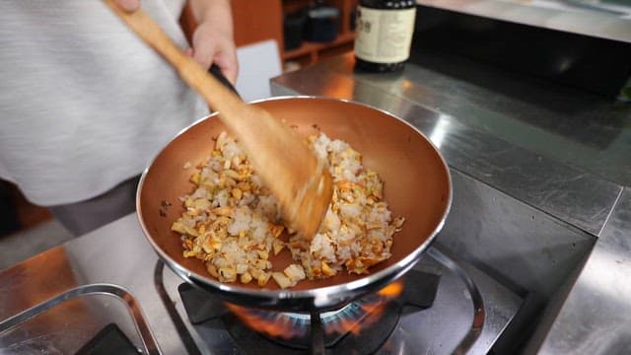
how wide would u say the bottle label at pixel 384,35 is
Use centimetres. Reply in plain English.
Answer: Something like 7.8cm.
Need to know how long the fried rice at pixel 258,225 is before moving on. Use centimetres. Reply in plain English.
Answer: Probably 20.8cm.
Which is the closer of the two, the fried rice at pixel 258,225 or the bottle label at pixel 384,35? Reply in plain English.
Answer: That's the fried rice.
